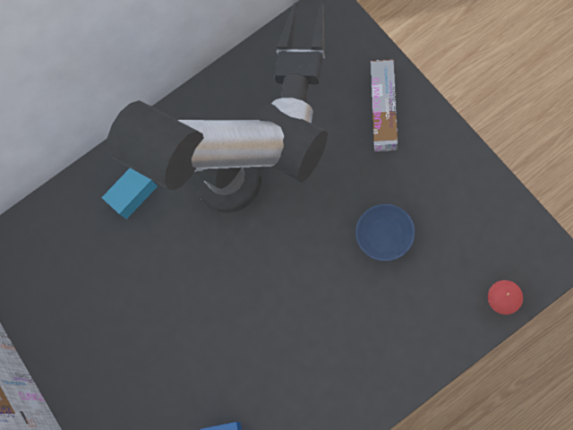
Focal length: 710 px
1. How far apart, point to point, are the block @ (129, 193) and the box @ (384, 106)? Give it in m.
0.55 metres
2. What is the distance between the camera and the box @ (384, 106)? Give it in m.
1.44 metres
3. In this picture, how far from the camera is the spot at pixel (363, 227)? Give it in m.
1.40 metres
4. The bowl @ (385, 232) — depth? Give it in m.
1.40 metres
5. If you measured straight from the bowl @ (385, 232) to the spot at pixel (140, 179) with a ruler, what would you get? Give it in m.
0.51 metres
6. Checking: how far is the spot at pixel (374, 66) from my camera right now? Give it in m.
1.46 metres
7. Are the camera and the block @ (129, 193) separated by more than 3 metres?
no
